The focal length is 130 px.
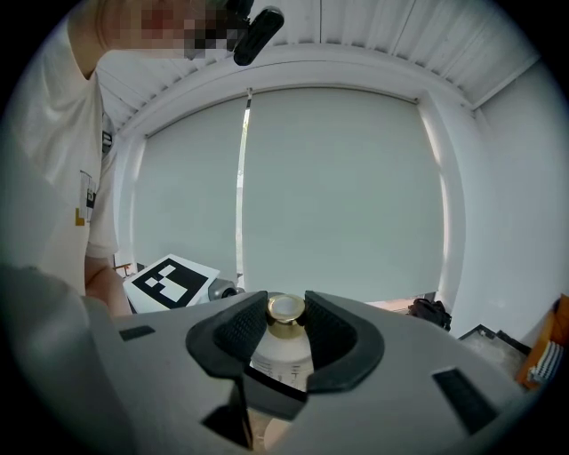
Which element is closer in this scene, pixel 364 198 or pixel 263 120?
pixel 364 198

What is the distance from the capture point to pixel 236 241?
107.9cm

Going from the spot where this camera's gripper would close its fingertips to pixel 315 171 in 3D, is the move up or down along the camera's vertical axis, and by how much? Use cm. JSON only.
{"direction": "up", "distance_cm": 48.4}

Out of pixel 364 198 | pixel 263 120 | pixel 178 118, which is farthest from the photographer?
pixel 178 118

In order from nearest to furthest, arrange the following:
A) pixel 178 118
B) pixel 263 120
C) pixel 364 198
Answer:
pixel 364 198 < pixel 263 120 < pixel 178 118

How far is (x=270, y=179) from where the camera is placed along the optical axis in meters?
1.043

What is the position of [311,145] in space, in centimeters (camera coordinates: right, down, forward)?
(21.2, -66.5, 99.9)

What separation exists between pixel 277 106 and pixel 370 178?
1.082 m

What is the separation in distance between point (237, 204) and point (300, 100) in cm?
116.6

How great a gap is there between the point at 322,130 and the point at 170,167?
1.680m

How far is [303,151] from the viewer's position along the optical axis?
1.008 m

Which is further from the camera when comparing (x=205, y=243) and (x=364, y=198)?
(x=205, y=243)

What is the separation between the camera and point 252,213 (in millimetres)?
1060

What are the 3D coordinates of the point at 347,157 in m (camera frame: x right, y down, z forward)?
(0.492, -0.550, 0.959)

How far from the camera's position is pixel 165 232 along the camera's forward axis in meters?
1.204

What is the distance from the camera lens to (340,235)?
37.94 inches

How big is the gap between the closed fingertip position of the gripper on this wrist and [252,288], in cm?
109.6

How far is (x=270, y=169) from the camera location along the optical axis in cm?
104.3

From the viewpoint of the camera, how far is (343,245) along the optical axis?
3.149ft

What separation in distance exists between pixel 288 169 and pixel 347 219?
0.602 m

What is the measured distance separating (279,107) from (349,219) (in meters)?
1.224

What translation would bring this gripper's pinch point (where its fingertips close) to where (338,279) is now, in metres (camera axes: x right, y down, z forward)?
(0.412, 0.359, 0.856)

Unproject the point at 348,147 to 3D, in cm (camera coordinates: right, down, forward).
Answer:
(51.8, -64.4, 95.7)

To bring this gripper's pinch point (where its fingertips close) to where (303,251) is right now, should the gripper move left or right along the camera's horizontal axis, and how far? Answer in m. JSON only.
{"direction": "right", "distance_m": 0.141}

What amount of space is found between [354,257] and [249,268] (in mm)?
837

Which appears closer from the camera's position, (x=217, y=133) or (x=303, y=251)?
(x=303, y=251)

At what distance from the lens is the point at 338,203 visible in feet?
3.178
